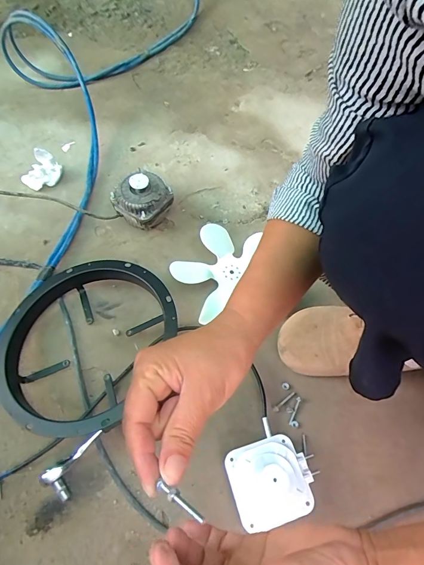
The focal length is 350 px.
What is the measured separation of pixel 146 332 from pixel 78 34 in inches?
30.72

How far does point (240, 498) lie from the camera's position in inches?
15.36

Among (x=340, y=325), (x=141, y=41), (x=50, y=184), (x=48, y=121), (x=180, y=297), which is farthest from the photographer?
(x=141, y=41)

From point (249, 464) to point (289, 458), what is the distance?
0.155 ft

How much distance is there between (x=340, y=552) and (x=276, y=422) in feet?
0.828

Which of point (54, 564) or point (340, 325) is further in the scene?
point (340, 325)

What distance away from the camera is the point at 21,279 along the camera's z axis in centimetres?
54.8

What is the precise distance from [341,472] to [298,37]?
37.81 inches

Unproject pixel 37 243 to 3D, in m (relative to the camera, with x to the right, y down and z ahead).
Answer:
(-0.290, -0.064, 0.578)

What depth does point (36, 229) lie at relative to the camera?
23.21 inches

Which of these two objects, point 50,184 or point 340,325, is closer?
point 340,325

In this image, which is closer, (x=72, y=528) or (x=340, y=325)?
(x=72, y=528)

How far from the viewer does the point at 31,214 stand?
23.64 inches

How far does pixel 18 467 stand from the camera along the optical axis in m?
0.417

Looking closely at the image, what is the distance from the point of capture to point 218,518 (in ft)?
1.338

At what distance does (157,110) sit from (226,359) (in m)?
0.642

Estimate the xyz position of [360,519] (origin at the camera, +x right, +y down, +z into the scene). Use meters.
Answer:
(0.175, 0.279, 0.410)

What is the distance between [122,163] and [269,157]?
28.6cm

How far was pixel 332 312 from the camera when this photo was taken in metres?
0.501

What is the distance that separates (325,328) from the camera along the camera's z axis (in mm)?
483

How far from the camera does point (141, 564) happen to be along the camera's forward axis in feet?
1.250

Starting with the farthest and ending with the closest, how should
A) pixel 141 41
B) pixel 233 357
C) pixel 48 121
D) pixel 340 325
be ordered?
pixel 141 41 > pixel 48 121 > pixel 340 325 > pixel 233 357

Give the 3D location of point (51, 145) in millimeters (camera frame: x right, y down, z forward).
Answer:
(-309, -263, 667)
